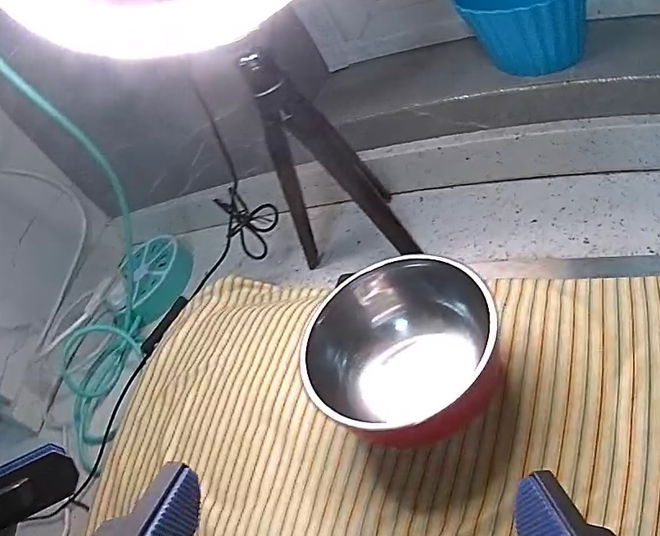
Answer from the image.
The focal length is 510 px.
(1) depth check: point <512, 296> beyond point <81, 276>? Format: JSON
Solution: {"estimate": false}
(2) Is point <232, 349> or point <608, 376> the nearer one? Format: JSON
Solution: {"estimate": "point <608, 376>"}
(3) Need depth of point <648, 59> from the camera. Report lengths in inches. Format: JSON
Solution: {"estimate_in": 12.7}
